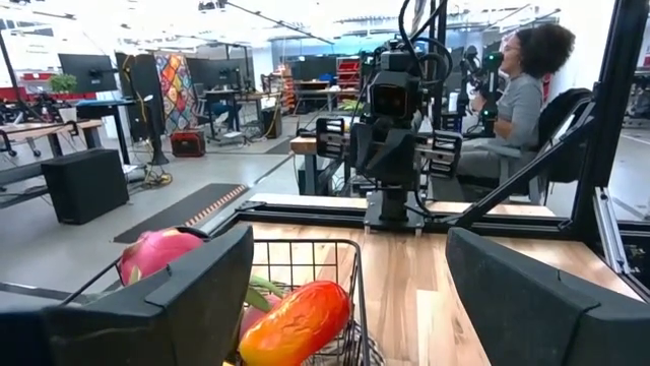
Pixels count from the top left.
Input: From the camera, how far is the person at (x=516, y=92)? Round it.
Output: Somewhere near 170cm.
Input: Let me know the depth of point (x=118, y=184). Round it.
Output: Looks like 321cm.
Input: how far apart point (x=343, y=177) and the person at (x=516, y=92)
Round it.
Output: My estimate is 145cm.
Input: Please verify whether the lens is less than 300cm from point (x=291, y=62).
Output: no
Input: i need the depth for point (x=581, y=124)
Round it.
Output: I'd say 57cm.
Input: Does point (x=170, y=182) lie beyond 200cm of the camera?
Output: yes
